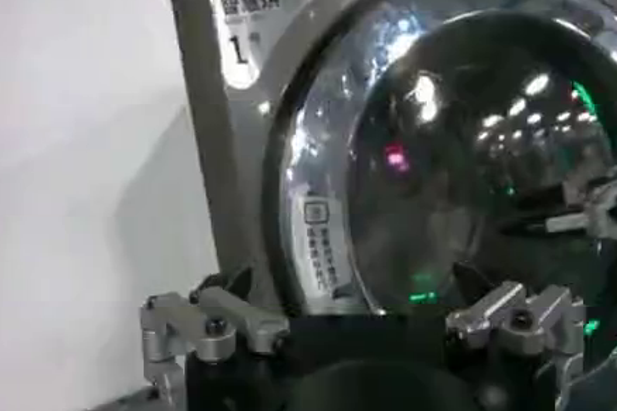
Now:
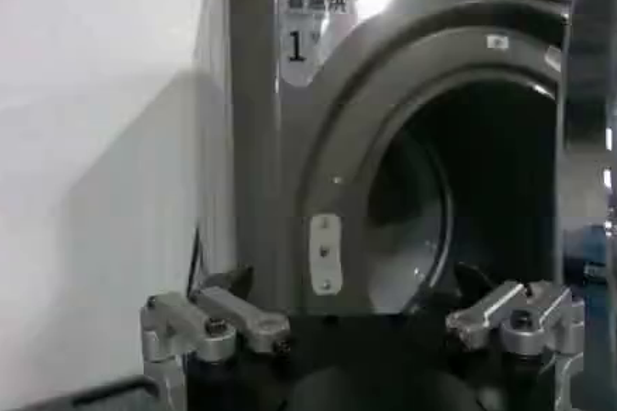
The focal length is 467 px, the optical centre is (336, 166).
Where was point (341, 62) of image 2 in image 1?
[285, 56]
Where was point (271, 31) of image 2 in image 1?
[213, 41]
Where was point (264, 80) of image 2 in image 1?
[216, 88]
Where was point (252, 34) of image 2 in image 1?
[198, 47]
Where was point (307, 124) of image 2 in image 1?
[261, 122]
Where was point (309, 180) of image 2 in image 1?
[272, 175]
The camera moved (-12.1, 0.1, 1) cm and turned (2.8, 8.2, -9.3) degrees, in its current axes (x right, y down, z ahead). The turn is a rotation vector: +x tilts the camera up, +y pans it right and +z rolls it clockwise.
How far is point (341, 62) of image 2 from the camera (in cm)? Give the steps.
Match in image 1: (285, 56)
Lens distortion: small
With the camera's turn undone = (285, 56) rotated by (-2.8, -8.2, 9.3) degrees = (234, 65)
Disparity in x = 234 - 341 = -107 px
Pixels from centre = 234 - 336 = -102 px
Depth = (focal length × move right - pixels from centre × move ahead) / disparity = (467 × (-12.1) - (-102) × 1) / (-107) = (-5650.7 - (-102)) / (-107) = -5548.7 / (-107) = 51.9 cm
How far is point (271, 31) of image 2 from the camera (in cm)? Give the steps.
Match in image 1: (213, 41)
Lens distortion: small
With the camera's turn undone = (213, 41) rotated by (-2.8, -8.2, 9.3) degrees = (162, 36)
Disparity in x = 162 - 271 = -109 px
Pixels from centre = 162 - 336 = -174 px
Depth = (focal length × move right - pixels from centre × move ahead) / disparity = (467 × (-12.1) - (-174) × 1) / (-109) = (-5650.7 - (-174)) / (-109) = -5476.7 / (-109) = 50.2 cm
